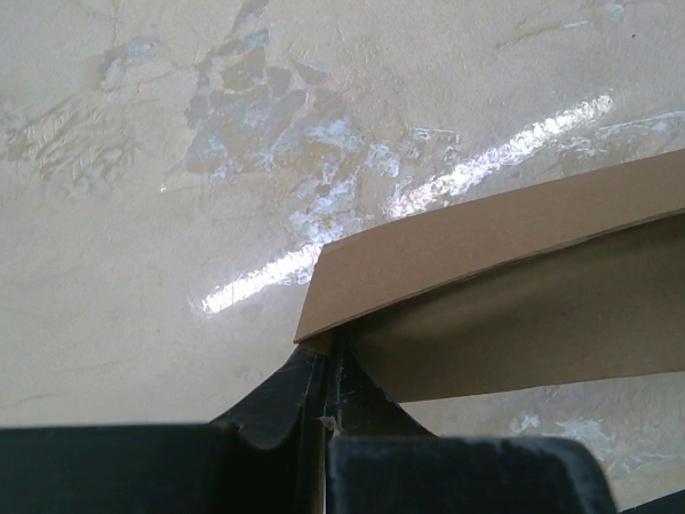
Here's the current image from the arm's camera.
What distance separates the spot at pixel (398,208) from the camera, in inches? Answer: 9.3 inches.
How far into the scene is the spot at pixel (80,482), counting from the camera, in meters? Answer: 0.031 meters.
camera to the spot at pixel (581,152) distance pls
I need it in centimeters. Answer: 21.7 centimeters.
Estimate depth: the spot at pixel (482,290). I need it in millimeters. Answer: 141 millimeters.
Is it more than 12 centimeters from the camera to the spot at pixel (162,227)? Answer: Yes.
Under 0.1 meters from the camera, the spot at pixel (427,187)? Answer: No.
